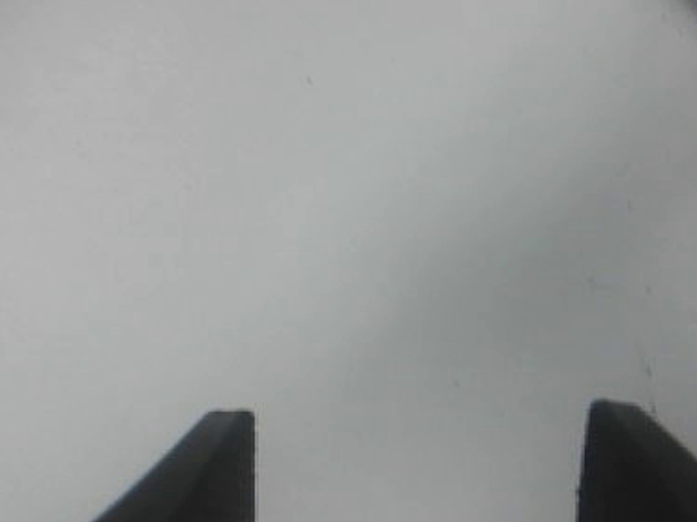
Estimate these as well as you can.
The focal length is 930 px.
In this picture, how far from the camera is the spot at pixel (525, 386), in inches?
12.4 inches

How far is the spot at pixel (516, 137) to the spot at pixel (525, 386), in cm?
8.4 centimetres

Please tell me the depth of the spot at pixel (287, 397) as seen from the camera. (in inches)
12.3 inches

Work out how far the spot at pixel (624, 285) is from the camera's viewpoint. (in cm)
31.1 centimetres

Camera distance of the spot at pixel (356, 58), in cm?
30.0 centimetres

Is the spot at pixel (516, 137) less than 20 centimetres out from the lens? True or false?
False

